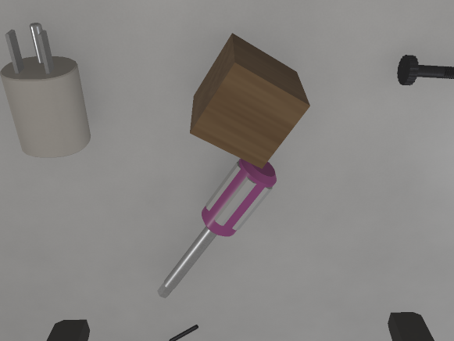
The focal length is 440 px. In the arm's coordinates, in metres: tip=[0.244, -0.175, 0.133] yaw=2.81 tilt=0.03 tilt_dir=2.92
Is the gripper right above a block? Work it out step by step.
Block: at (248, 102)
Going straight down, the gripper lands at: (229, 115)
Error right in the picture ≈ 0.008 m
Error up in the picture ≈ 0.006 m
Picture right, in the arm's axes = (cos(yaw), sin(yaw)) = (cos(2.81), sin(2.81)) = (-0.946, 0.326)
Picture up, in the arm's axes = (-sin(yaw), cos(yaw)) = (-0.326, -0.946)
Move = error right * picture right + error up * picture up = 0.008 * (-0.946, 0.326) + 0.006 * (-0.326, -0.946) = (-0.010, -0.003) m
New position = tip + move = (0.244, -0.175) + (-0.010, -0.003) = (0.234, -0.178) m
Length of the move = sqrt((-0.010)^2 + (-0.003)^2) = 0.010 m
Lined up (within 0.02 m)? 0.010 < 0.02, so yes
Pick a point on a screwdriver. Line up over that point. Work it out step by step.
Screwdriver: at (225, 213)
Going straight down, the gripper lands at: (229, 115)
Error right in the picture ≈ -0.003 m
Error up in the picture ≈ -0.065 m
Picture right, in the arm's axes = (cos(yaw), sin(yaw)) = (cos(2.81), sin(2.81)) = (-0.946, 0.326)
Picture up, in the arm's axes = (-sin(yaw), cos(yaw)) = (-0.326, -0.946)
Move = error right * picture right + error up * picture up = -0.003 * (-0.946, 0.326) + (-0.065) * (-0.326, -0.946) = (0.024, 0.061) m
New position = tip + move = (0.244, -0.175) + (0.024, 0.061) = (0.268, -0.114) m
Length of the move = sqrt(0.024^2 + 0.061^2) = 0.066 m
Already lined up (within 0.02 m)? 0.066 >= 0.02, so no
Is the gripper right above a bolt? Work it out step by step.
Bolt: at (413, 70)
Going straight down, the gripper lands at: (229, 115)
Error right in the picture ≈ 0.088 m
Error up in the picture ≈ 0.009 m
Picture right, in the arm's axes = (cos(yaw), sin(yaw)) = (cos(2.81), sin(2.81)) = (-0.946, 0.326)
Picture up, in the arm's axes = (-sin(yaw), cos(yaw)) = (-0.326, -0.946)
Move = error right * picture right + error up * picture up = 0.088 * (-0.946, 0.326) + 0.009 * (-0.326, -0.946) = (-0.086, 0.020) m
New position = tip + move = (0.244, -0.175) + (-0.086, 0.020) = (0.158, -0.155) m
Length of the move = sqrt((-0.086)^2 + 0.020^2) = 0.088 m
Lined up (within 0.02 m)? 0.088 >= 0.02, so no
